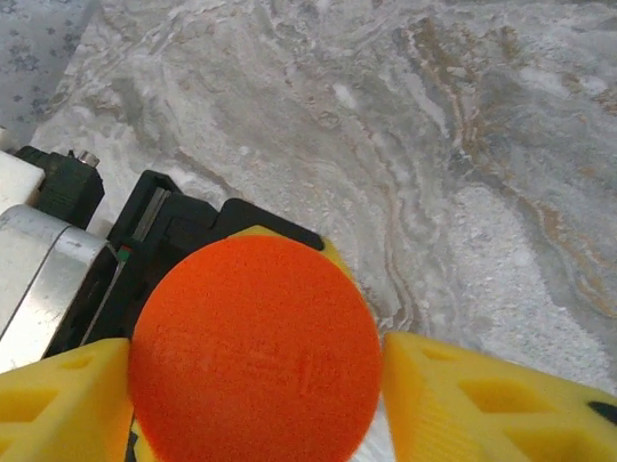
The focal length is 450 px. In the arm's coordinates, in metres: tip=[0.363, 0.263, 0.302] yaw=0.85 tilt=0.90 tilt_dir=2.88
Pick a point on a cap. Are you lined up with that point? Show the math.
Cap: at (253, 302)
Spot straight below the gripper: (257, 357)
Offset right in the image ≈ 0.005 m
Offset up in the image ≈ 0.010 m
Image right, in the arm's axes = (cos(yaw), sin(yaw)) = (cos(0.85), sin(0.85)) = (0.660, 0.751)
Image up, in the arm's axes = (-sin(yaw), cos(yaw)) = (-0.751, 0.660)
Move = offset right × image right + offset up × image up = 0.005 × (0.660, 0.751) + 0.010 × (-0.751, 0.660) = (-0.004, 0.010) m
Goal = tip + move = (0.363, 0.263) + (-0.004, 0.010) = (0.359, 0.273) m
Length of the move = √((-0.004)² + 0.010²) = 0.011 m
Lined up (within 0.02 m)? 0.011 < 0.02, so yes
